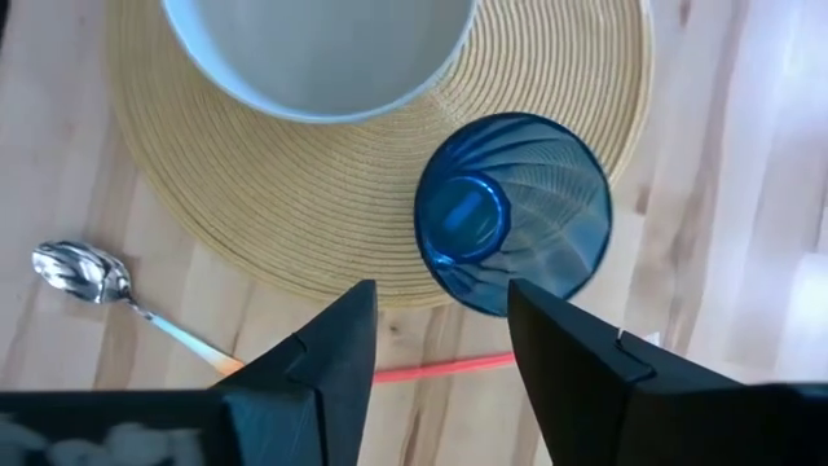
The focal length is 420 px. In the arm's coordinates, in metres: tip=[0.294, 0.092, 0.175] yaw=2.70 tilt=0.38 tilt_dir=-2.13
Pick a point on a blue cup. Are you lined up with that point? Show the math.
Blue cup: pixel (512, 205)
Spot straight below the gripper: (415, 261)
Error right in the picture ~ 0.063 m
Error up in the picture ~ 0.038 m
Picture right, in the arm's axes = (cos(yaw), sin(yaw)) = (cos(2.70), sin(2.70)) = (-0.904, 0.427)
Picture up, in the arm's axes = (-sin(yaw), cos(yaw)) = (-0.427, -0.904)
Move = error right * picture right + error up * picture up = 0.063 * (-0.904, 0.427) + 0.038 * (-0.427, -0.904) = (-0.073, -0.007) m
New position = tip + move = (0.294, 0.092) + (-0.073, -0.007) = (0.221, 0.085) m
Distance to move = sqrt((-0.073)**2 + (-0.007)**2) = 0.073 m
Lined up (within 0.02 m)? 0.073 >= 0.02, so no
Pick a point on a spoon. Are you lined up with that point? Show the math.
Spoon: pixel (79, 269)
Spot straight below the gripper: (415, 261)
Error right in the picture ~ -0.212 m
Error up in the picture ~ -0.006 m
Picture right, in the arm's axes = (cos(yaw), sin(yaw)) = (cos(2.70), sin(2.70)) = (-0.904, 0.427)
Picture up, in the arm's axes = (-sin(yaw), cos(yaw)) = (-0.427, -0.904)
Move = error right * picture right + error up * picture up = -0.212 * (-0.904, 0.427) + (-0.006) * (-0.427, -0.904) = (0.194, -0.085) m
New position = tip + move = (0.294, 0.092) + (0.194, -0.085) = (0.488, 0.007) m
Distance to move = sqrt(0.194**2 + (-0.085)**2) = 0.212 m
Lined up (within 0.02 m)? 0.212 >= 0.02, so no
